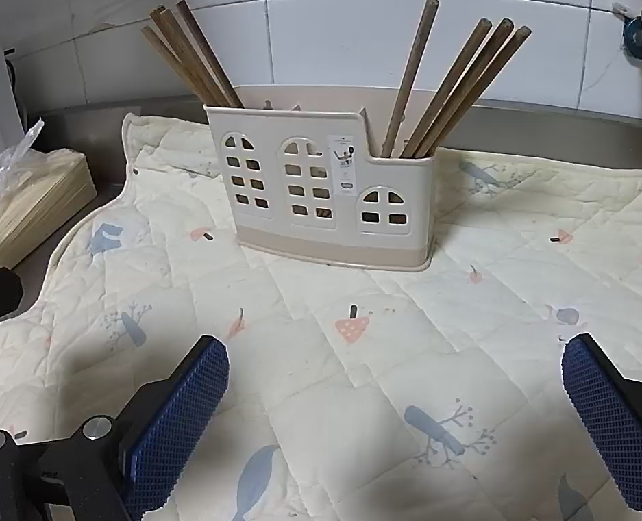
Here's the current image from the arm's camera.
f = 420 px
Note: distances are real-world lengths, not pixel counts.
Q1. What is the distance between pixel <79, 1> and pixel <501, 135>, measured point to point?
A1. about 58.8 cm

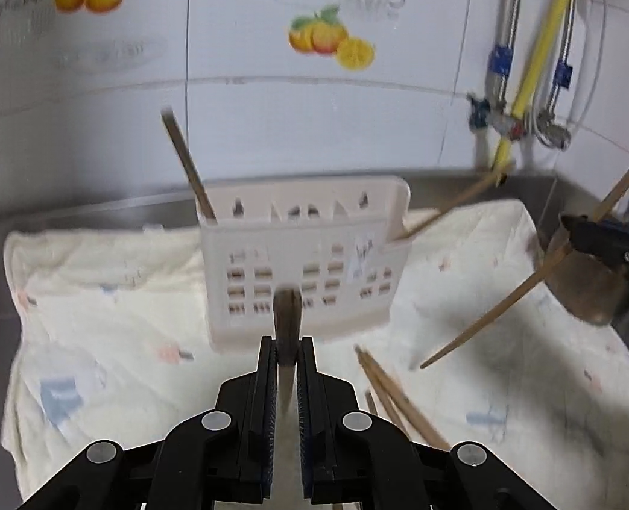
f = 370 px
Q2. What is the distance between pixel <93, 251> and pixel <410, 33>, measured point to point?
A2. about 41.2 cm

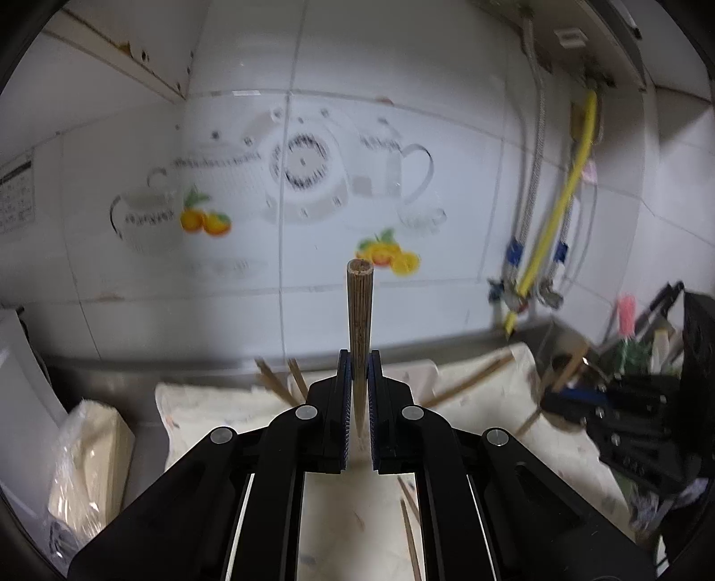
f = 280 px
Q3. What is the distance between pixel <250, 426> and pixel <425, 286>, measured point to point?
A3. about 35.0 cm

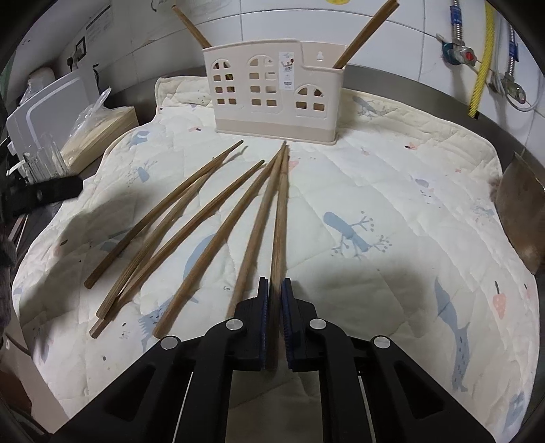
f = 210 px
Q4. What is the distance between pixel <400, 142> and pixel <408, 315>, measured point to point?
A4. about 28.4 cm

